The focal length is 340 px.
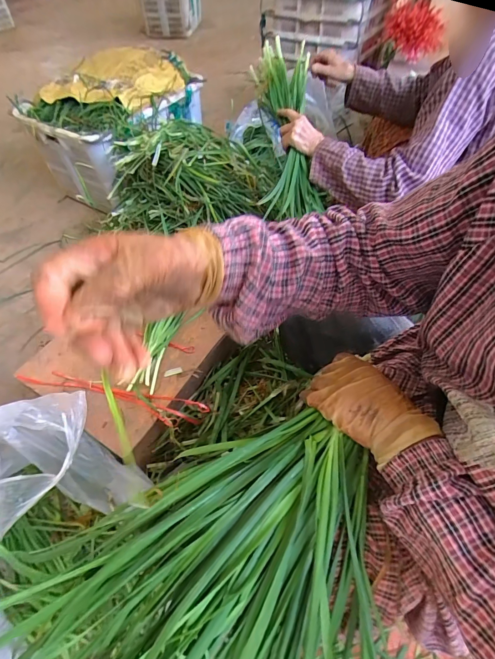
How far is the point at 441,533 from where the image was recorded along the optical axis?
0.279 metres

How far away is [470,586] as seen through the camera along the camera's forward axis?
0.257 meters

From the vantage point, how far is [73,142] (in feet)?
3.776

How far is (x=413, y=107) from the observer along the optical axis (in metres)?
0.934

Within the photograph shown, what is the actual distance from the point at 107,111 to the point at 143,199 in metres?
0.358

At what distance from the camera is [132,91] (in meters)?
1.156

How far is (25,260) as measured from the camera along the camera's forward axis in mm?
1285

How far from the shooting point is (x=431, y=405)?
0.421m

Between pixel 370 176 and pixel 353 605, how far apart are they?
740 millimetres

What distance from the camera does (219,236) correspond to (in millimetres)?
287

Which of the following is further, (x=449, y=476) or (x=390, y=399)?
(x=390, y=399)

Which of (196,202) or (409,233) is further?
(196,202)

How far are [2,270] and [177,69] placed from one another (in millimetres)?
1013

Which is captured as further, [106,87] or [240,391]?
[106,87]

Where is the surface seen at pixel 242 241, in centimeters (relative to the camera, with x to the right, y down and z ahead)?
(-0.4, -7.9, 30.1)

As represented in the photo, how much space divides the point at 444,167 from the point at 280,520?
0.683 meters

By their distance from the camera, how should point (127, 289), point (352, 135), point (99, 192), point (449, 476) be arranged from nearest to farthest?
point (127, 289), point (449, 476), point (99, 192), point (352, 135)

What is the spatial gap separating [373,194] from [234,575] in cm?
72.3

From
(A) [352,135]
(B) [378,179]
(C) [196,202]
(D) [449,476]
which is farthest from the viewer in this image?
(A) [352,135]

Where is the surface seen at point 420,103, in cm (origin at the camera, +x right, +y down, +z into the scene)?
(47.5, -62.3, 92.8)

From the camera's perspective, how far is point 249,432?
695 millimetres

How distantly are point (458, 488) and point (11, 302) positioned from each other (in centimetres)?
133.7

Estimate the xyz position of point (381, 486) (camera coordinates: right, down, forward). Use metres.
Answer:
(0.169, 0.199, 0.428)
